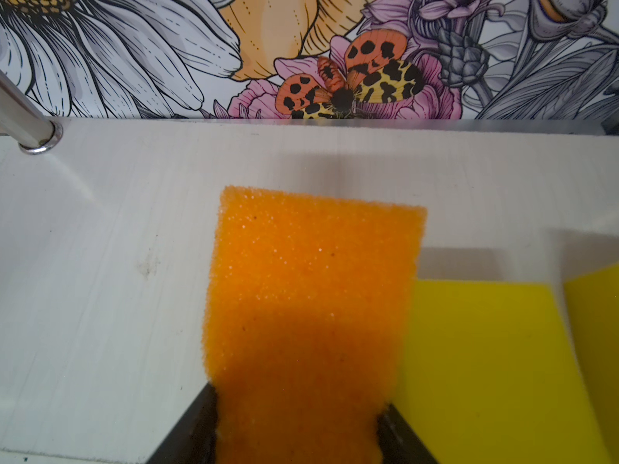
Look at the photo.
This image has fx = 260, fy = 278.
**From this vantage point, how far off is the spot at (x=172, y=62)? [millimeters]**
It's about 253 millimeters away.

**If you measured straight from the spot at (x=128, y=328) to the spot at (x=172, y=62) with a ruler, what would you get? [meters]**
~0.239 meters

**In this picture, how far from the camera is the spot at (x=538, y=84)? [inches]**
About 11.4 inches.

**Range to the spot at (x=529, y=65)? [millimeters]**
Somewhere near 273 millimeters.

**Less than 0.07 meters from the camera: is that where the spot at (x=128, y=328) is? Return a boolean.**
False

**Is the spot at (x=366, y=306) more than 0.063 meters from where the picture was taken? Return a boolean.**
True

